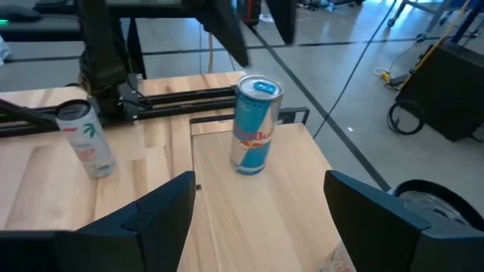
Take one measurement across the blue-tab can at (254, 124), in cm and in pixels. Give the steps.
True size ≈ 4.8 cm
Edges: (233, 121), (274, 127)
Apparent size = √((274 − 233)² + (127 − 121)²) = 41 px
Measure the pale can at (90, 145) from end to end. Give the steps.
True size ≈ 15.8 cm
Edges: (68, 101), (105, 175)
Apparent size = √((105 − 68)² + (175 − 101)²) = 83 px
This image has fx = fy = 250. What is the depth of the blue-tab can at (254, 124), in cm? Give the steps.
Depth = focal length × true size / apparent size = 250 × 4.8 / 41 = 29.3 cm
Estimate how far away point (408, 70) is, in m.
2.749
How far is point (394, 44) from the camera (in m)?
3.270
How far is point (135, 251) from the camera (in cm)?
5.8
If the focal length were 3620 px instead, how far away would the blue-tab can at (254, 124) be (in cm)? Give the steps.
Depth = focal length × true size / apparent size = 3620 × 4.8 / 41 = 423.8 cm
